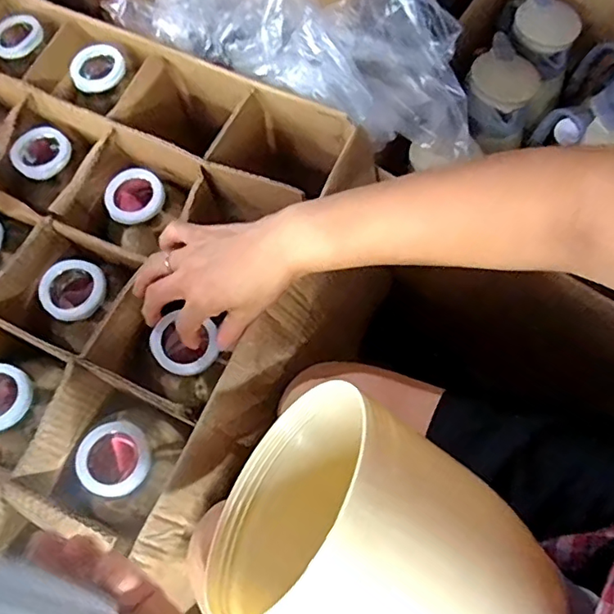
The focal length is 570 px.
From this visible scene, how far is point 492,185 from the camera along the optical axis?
1.166 feet

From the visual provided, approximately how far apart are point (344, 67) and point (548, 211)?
0.990 ft

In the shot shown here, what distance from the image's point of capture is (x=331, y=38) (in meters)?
0.551

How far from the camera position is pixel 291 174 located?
700 mm

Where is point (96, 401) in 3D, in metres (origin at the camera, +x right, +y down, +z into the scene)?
(-0.184, 0.082, 0.505)

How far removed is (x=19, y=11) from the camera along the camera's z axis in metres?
0.665

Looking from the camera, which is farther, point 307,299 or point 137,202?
point 137,202

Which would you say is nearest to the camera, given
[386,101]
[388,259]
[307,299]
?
[388,259]

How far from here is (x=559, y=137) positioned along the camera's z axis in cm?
79.2

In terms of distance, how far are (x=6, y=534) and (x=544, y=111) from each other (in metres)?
0.885

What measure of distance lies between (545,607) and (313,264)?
259 millimetres

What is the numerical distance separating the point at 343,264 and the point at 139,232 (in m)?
0.270

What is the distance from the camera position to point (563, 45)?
74.3cm

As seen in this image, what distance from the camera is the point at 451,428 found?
432 millimetres

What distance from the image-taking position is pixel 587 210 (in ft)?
1.072

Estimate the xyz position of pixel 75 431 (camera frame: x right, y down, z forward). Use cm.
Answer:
(-19.8, 10.7, 49.6)

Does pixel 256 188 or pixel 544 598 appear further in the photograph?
pixel 256 188

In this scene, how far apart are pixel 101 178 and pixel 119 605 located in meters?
0.432

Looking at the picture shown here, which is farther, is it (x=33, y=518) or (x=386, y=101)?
(x=386, y=101)

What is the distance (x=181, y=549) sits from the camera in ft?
1.492

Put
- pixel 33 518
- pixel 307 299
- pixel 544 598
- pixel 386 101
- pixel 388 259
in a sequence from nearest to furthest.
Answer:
1. pixel 544 598
2. pixel 388 259
3. pixel 33 518
4. pixel 307 299
5. pixel 386 101

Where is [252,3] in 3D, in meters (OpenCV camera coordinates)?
(-0.055, -0.306, 0.575)

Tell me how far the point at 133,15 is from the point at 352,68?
29.2 centimetres
